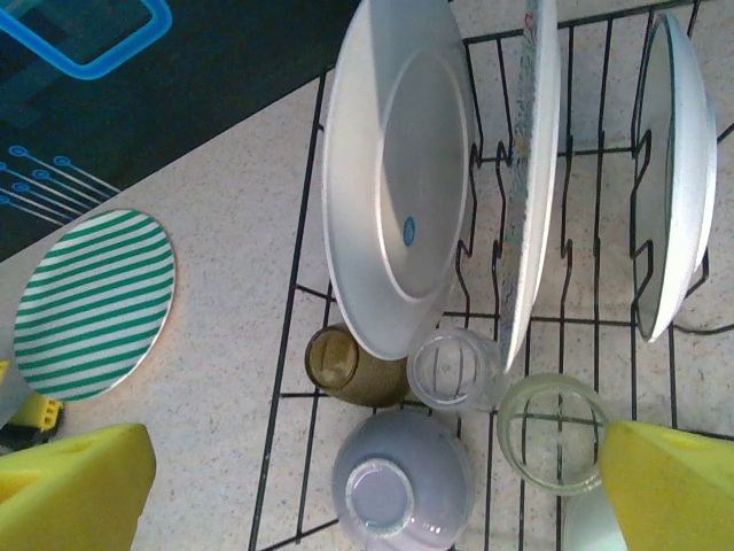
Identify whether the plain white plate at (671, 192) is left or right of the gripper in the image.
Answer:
right
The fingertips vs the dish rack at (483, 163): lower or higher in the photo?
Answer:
lower
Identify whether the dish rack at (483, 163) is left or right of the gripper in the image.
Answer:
right
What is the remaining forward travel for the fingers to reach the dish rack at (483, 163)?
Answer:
37.7cm
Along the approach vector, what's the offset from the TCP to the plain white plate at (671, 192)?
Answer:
13.4cm
